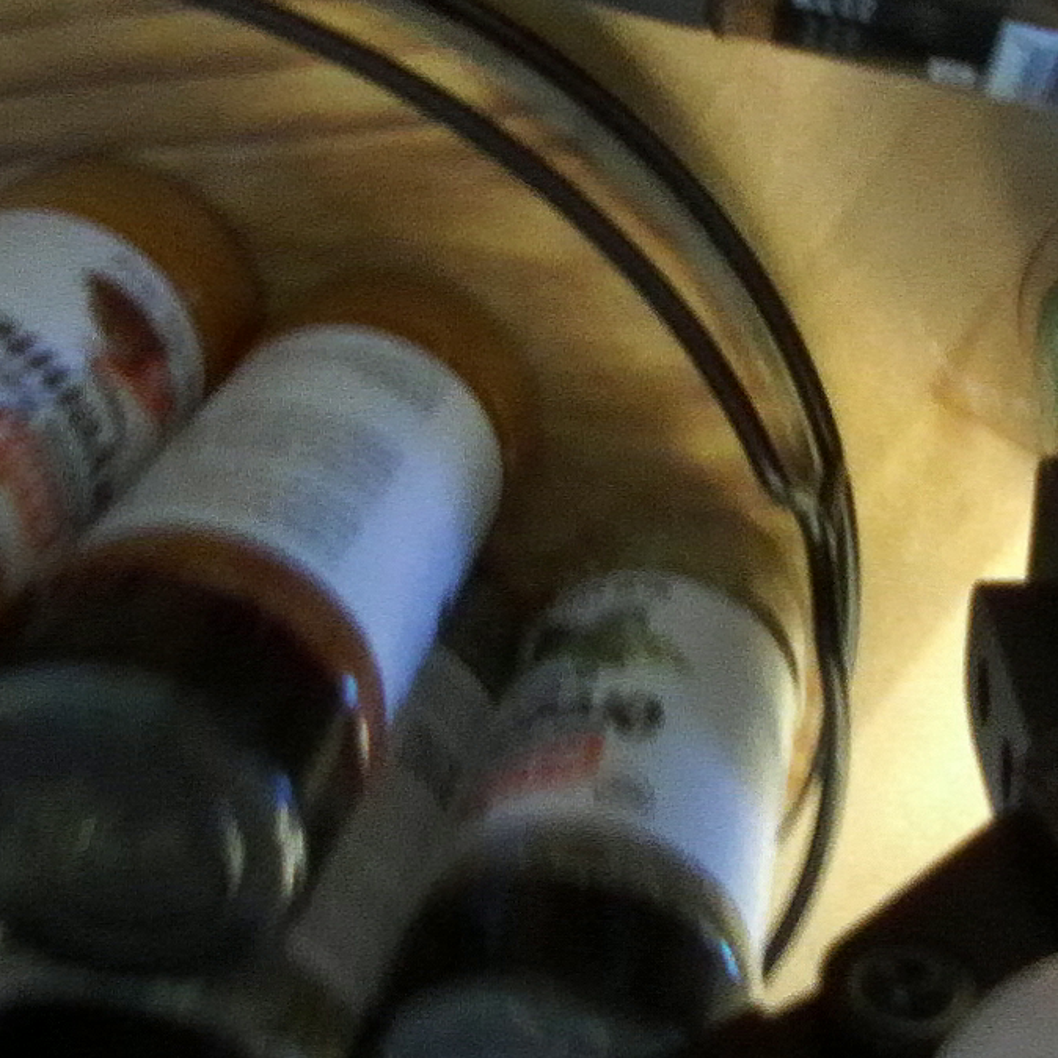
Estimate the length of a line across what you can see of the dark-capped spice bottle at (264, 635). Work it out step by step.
Actual size: about 4.0 cm
Edge pixels: (117, 507), (386, 741)
Size in pixels = sqrt((386 - 117)^2 + (741 - 507)^2) = 357 px
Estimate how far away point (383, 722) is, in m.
0.189
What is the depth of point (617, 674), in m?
0.221
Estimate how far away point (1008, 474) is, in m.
0.282
